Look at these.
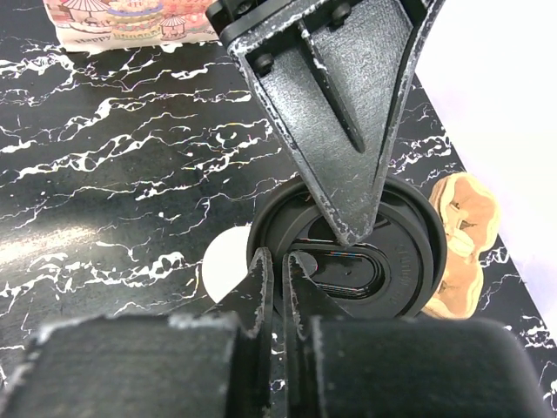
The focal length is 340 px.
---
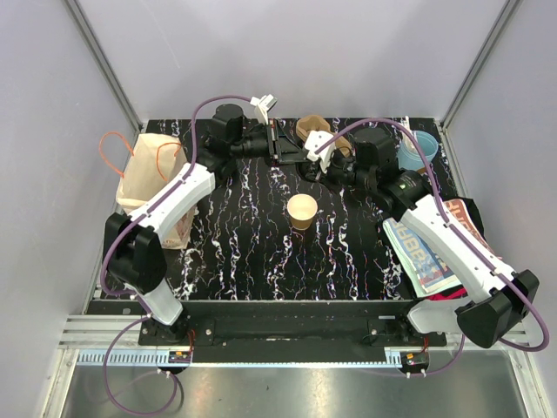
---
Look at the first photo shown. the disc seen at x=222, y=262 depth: 33.5 centimeters
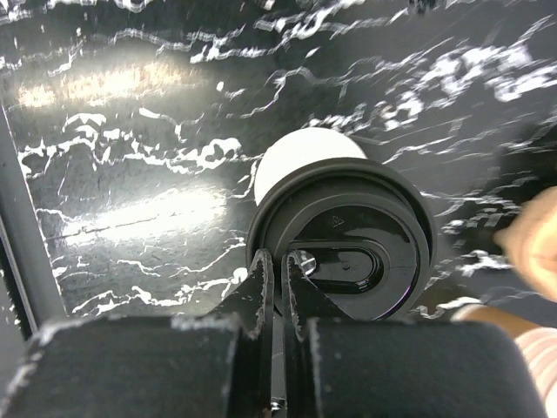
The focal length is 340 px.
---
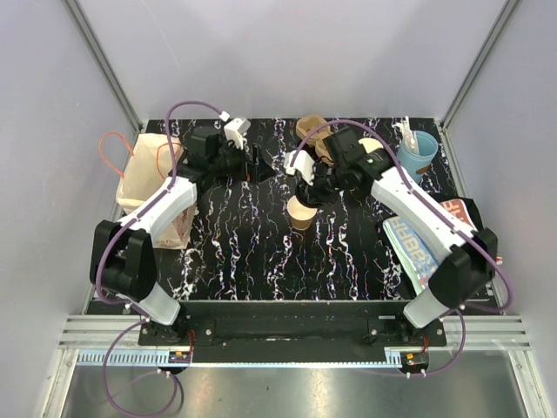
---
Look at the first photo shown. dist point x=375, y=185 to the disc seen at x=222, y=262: 23.6 centimeters
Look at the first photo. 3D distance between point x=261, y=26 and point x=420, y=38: 5.2 centimeters
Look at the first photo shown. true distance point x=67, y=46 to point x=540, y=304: 80.6 centimeters
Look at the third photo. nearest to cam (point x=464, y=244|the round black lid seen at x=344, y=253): The round black lid seen at x=344, y=253
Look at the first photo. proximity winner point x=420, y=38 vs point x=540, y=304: Point x=420, y=38
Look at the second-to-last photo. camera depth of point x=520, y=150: 37.3 centimeters
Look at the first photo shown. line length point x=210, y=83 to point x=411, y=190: 42.2 centimeters
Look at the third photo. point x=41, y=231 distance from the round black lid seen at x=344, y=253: 31.2 centimeters
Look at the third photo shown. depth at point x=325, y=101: 34.0 centimeters
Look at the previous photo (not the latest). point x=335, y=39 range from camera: 33.3 centimeters
